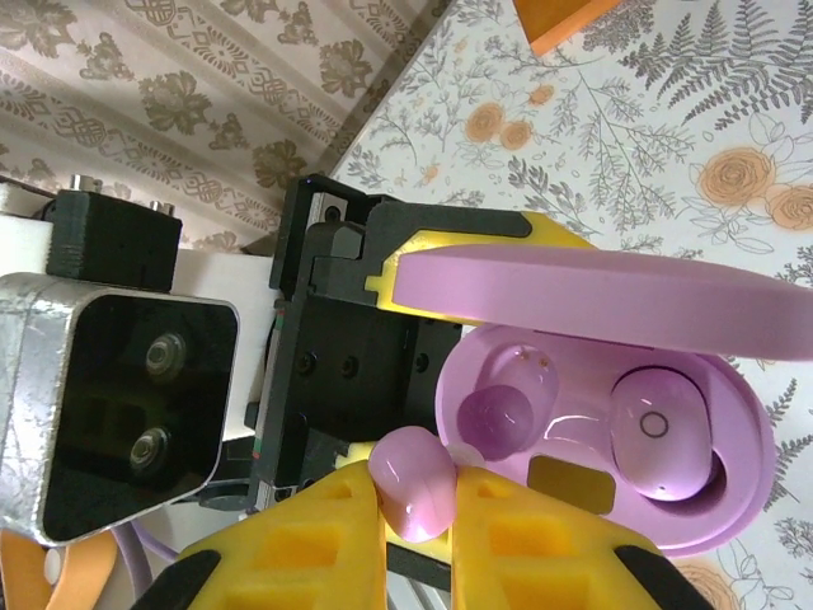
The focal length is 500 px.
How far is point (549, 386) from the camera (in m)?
0.094
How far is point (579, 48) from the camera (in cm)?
41.3
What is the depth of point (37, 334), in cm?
7.4
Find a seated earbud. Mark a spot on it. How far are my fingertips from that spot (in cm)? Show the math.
Where the fingertips would meet: pixel (416, 493), depth ~ 9.3 cm
Seated earbud: pixel (658, 416), depth ~ 7.9 cm
Ahead = object depth - fingertip depth = 7.9 - 9.3 = -1.4 cm
Right of the fingertips ~ 3.9 cm
Down from the fingertips ~ -1.8 cm
Total distance = sqrt(ahead**2 + right**2 + down**2) = sqrt((-1.4)**2 + 3.9**2 + (-1.8)**2) = 4.5 cm
